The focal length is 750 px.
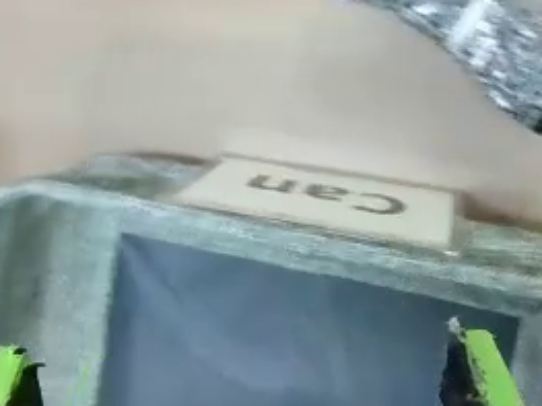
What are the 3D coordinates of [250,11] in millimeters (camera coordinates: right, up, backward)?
(-10, 94, -358)

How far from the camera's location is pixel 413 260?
264 mm

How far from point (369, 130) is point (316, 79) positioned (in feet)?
0.117

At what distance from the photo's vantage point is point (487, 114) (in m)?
0.339

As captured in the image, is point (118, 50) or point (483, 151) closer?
point (483, 151)

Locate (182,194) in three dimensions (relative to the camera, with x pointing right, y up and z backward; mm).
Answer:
(-35, 3, -297)

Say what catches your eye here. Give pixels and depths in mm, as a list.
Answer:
- Can basket (25, 271): 352 mm

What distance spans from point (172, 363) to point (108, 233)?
7.4cm

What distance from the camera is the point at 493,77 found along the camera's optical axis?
297 millimetres

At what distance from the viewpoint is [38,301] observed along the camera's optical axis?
369mm

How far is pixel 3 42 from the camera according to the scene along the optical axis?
1.280ft

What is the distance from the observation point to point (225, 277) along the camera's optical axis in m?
0.360

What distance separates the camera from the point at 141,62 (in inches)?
14.70

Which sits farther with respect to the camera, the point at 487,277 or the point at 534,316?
the point at 534,316

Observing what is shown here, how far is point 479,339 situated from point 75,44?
30.5 cm

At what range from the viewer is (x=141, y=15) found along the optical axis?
371 millimetres

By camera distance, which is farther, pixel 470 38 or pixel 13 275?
pixel 13 275

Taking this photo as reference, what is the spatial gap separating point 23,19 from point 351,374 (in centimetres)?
25.5
